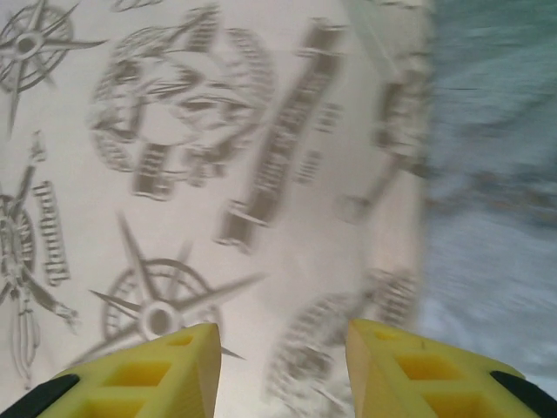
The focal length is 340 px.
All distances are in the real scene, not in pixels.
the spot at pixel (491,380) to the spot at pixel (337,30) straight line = 21.2 centimeters
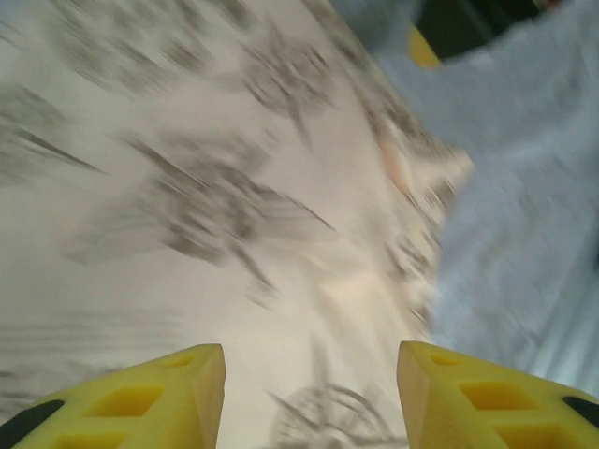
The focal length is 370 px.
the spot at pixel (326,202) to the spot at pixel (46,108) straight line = 22.8 centimeters
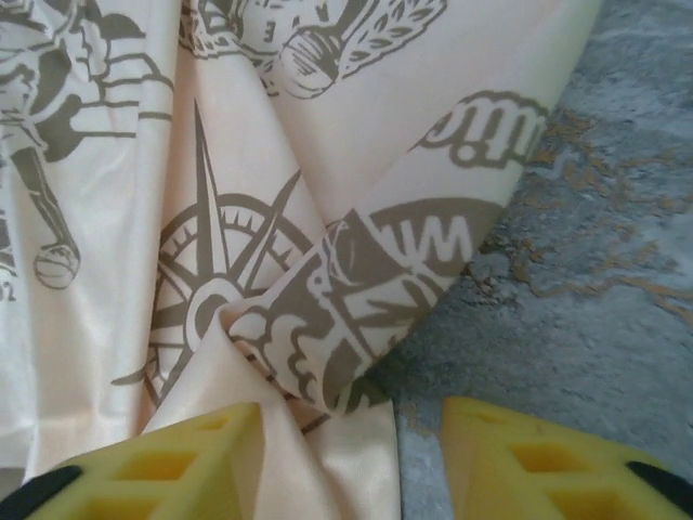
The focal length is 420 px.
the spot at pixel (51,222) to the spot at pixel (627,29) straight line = 17.9 centimeters
